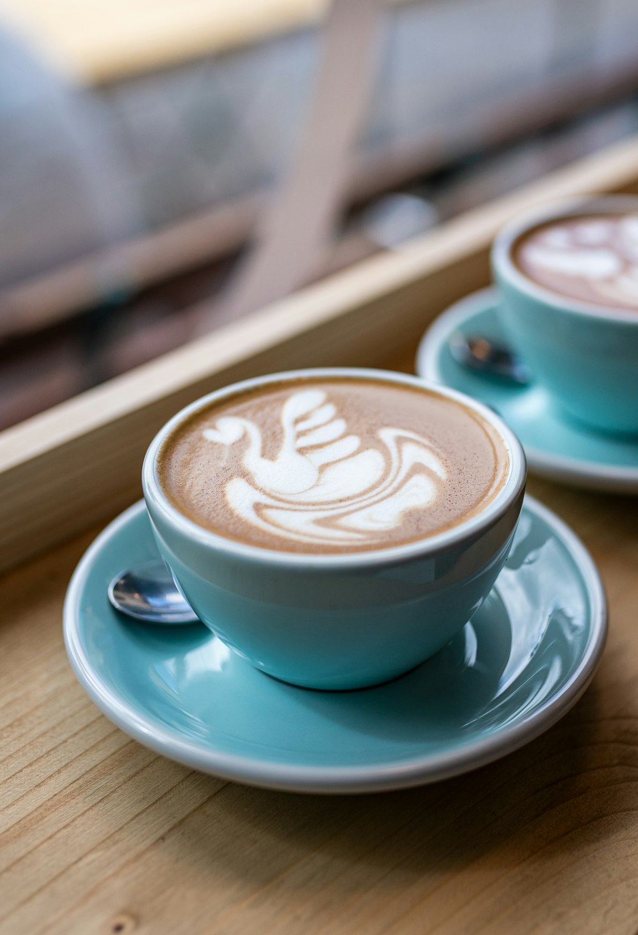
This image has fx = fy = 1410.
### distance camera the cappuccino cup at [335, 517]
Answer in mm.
380 mm.

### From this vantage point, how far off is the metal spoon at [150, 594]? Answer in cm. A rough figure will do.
42 cm.

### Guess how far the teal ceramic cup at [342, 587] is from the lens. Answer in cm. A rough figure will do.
36 cm.

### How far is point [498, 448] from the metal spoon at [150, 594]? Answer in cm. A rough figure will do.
11 cm.

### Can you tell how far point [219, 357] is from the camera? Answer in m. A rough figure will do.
0.53 m.

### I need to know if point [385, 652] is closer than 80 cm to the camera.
Yes.

